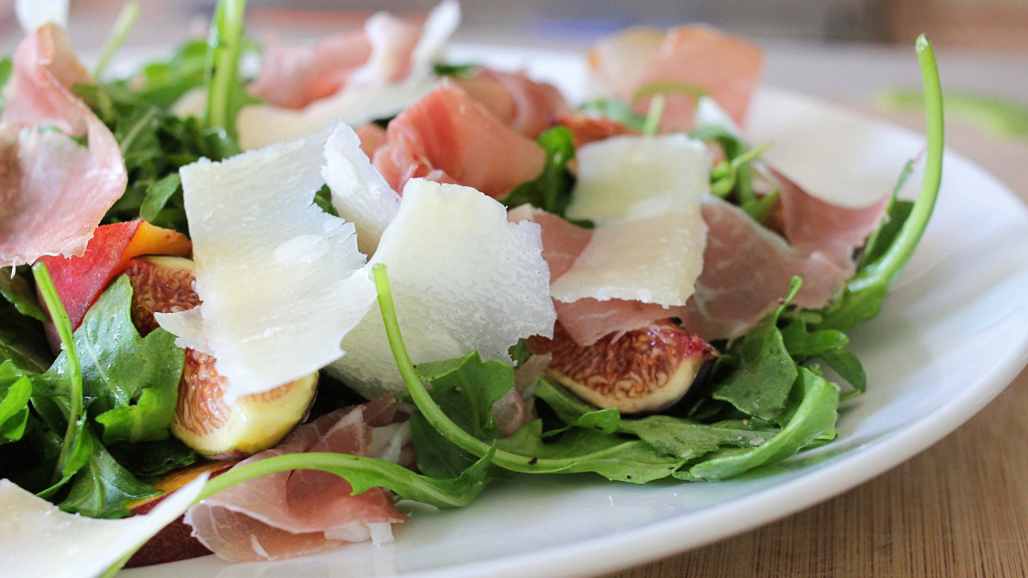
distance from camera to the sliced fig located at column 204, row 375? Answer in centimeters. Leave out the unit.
25.6
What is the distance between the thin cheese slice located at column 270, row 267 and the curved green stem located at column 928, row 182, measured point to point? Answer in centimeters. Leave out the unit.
14.8
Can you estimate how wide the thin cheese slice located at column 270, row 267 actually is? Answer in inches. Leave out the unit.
1.6
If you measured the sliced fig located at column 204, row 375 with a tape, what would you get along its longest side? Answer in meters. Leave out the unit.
0.046
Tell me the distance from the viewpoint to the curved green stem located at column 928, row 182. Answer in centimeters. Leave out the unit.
28.4
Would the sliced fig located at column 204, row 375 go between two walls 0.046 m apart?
yep
